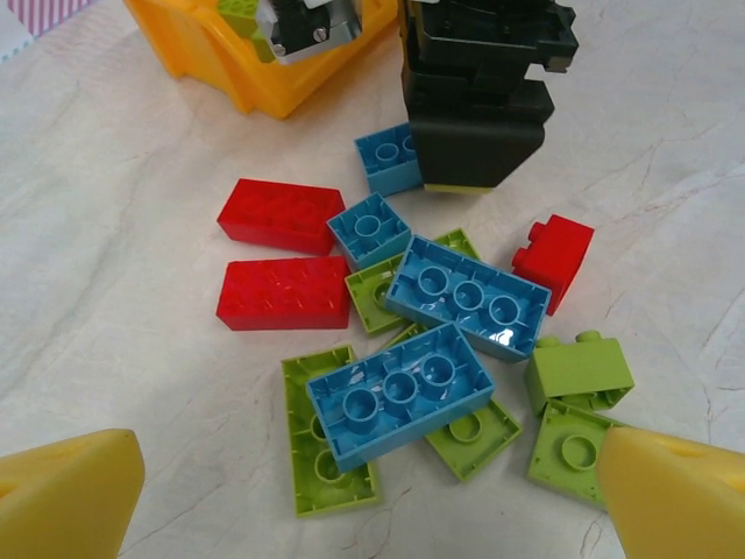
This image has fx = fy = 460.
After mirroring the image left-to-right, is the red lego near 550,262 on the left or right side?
left
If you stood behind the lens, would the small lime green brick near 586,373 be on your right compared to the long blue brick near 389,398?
yes
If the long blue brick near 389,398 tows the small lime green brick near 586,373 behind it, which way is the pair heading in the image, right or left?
left
